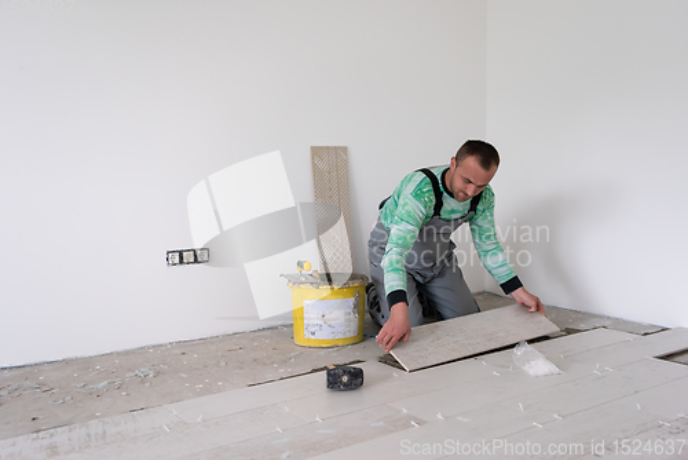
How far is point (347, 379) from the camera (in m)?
2.002
